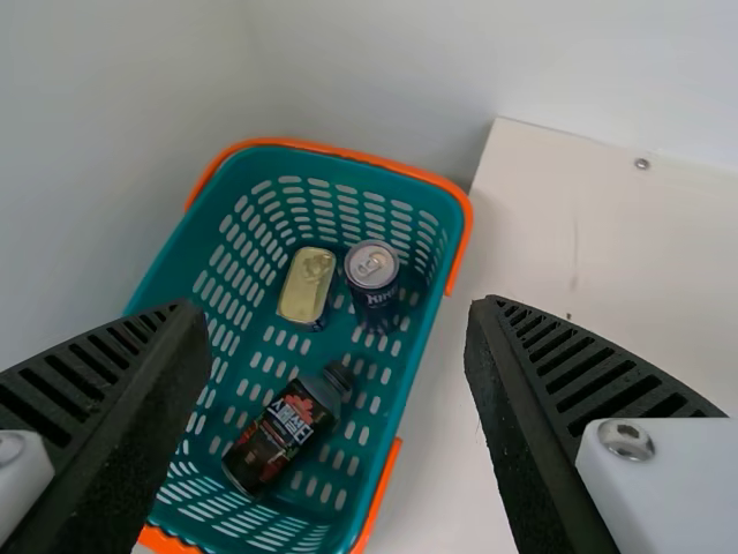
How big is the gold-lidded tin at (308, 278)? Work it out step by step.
True size ~ 10.4 cm
Opposite edges: (300, 327), (313, 248)
Size in pixels = sqrt((313 - 300)**2 + (327 - 248)**2) = 80 px
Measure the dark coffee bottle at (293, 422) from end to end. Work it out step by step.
True size ~ 16.2 cm
Opposite edges: (233, 483), (346, 370)
Size in pixels = sqrt((346 - 233)**2 + (483 - 370)**2) = 160 px
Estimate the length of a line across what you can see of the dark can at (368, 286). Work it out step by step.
True size ~ 4.9 cm
Opposite edges: (349, 286), (398, 286)
Size in pixels = 398 - 349 = 49 px
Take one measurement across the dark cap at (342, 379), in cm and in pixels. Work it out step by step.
True size ~ 3.8 cm
Opposite edges: (327, 364), (351, 388)
Size in pixels = sqrt((351 - 327)**2 + (388 - 364)**2) = 34 px
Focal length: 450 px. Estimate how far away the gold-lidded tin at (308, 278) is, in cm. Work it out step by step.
Depth = focal length * true size / size in pixels = 450 * 10.4 / 80 = 58.5 cm
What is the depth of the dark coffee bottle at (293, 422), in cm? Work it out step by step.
Depth = focal length * true size / size in pixels = 450 * 16.2 / 160 = 45.6 cm
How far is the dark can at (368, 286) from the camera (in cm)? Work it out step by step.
Depth = focal length * true size / size in pixels = 450 * 4.9 / 49 = 45.0 cm
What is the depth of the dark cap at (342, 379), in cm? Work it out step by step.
Depth = focal length * true size / size in pixels = 450 * 3.8 / 34 = 50.3 cm
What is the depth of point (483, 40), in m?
0.461
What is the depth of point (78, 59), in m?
0.385
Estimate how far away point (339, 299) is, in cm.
60.4
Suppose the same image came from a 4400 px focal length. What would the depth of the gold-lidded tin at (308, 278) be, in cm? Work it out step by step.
Depth = focal length * true size / size in pixels = 4400 * 10.4 / 80 = 572.0 cm
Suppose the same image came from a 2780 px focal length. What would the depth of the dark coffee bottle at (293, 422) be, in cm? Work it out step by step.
Depth = focal length * true size / size in pixels = 2780 * 16.2 / 160 = 281.5 cm
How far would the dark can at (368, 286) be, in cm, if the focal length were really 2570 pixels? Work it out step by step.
Depth = focal length * true size / size in pixels = 2570 * 4.9 / 49 = 257.0 cm
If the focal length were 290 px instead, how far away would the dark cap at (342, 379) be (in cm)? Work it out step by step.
Depth = focal length * true size / size in pixels = 290 * 3.8 / 34 = 32.4 cm
